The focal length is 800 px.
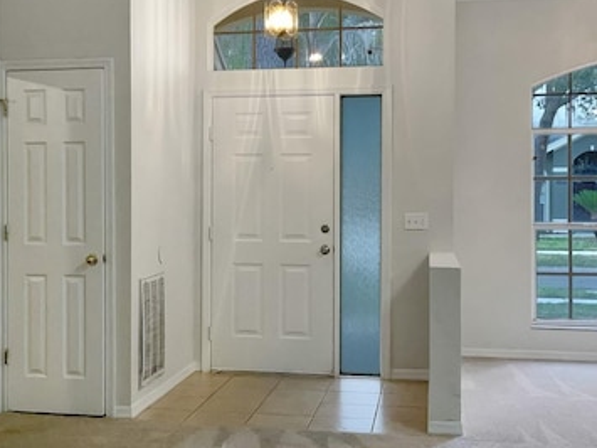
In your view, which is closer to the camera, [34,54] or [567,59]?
[34,54]

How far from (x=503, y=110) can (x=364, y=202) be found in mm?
1721

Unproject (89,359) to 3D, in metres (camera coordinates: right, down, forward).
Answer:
(-1.20, 0.78, 4.52)

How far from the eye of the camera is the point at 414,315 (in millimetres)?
5672

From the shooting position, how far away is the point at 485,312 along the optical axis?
6755 mm

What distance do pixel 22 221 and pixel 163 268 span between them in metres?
0.99

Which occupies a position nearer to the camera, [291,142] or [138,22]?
[138,22]

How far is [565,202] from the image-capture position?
6.82 metres

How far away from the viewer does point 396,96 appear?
18.7 feet

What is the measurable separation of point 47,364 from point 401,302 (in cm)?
246

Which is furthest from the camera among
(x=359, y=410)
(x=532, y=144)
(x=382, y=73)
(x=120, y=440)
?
(x=532, y=144)

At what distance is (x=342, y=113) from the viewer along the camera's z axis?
5.80 m

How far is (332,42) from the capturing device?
5833mm

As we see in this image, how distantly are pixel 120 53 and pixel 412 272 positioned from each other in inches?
99.4

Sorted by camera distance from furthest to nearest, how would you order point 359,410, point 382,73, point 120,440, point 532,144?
point 532,144
point 382,73
point 359,410
point 120,440

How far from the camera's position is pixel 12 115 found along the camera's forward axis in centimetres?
456

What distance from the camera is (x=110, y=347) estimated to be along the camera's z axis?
4497 millimetres

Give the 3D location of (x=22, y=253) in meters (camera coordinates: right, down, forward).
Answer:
(-1.60, 0.17, 4.54)

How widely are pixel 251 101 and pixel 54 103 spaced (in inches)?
66.7

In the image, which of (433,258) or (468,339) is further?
(468,339)

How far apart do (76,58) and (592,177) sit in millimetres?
4383

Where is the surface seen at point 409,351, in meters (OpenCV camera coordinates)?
(0.77, 0.89, 5.67)

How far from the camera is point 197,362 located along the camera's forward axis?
585cm
